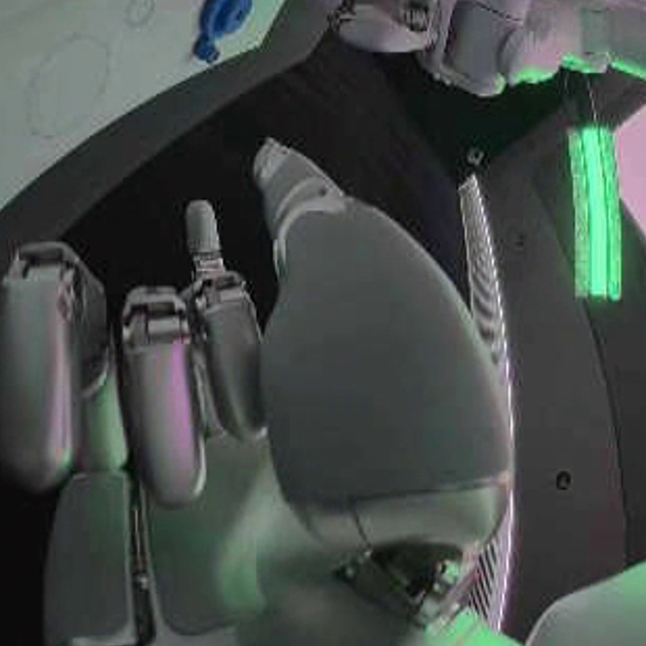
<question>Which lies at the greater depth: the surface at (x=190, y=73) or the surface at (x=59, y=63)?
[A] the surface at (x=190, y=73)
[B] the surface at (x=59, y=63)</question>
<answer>A</answer>
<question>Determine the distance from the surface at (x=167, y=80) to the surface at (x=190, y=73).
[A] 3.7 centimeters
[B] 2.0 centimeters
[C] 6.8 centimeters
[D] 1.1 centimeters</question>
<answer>A</answer>
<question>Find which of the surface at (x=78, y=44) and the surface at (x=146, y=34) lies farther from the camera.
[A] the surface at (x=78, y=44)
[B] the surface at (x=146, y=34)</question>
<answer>B</answer>
